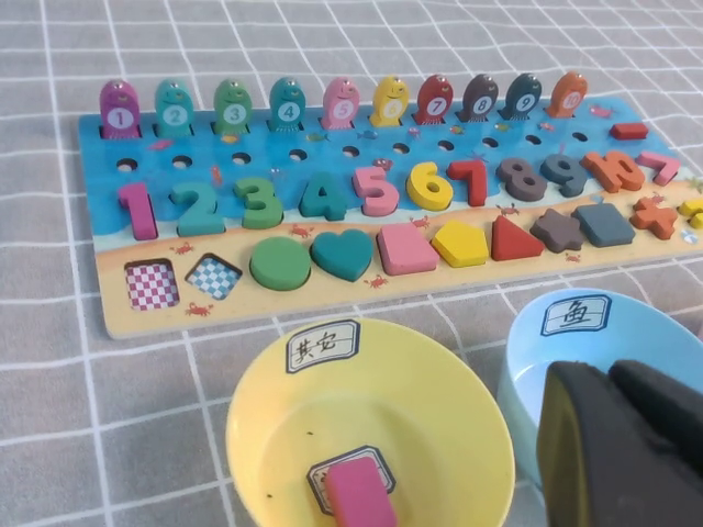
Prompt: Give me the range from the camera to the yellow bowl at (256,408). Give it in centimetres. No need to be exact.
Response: around 29 centimetres

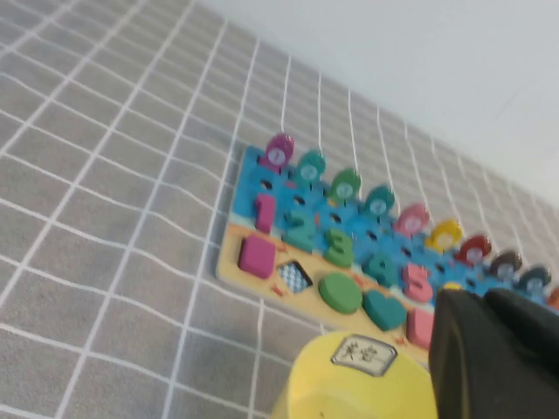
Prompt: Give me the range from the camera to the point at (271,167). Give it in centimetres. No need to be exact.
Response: around 47 centimetres

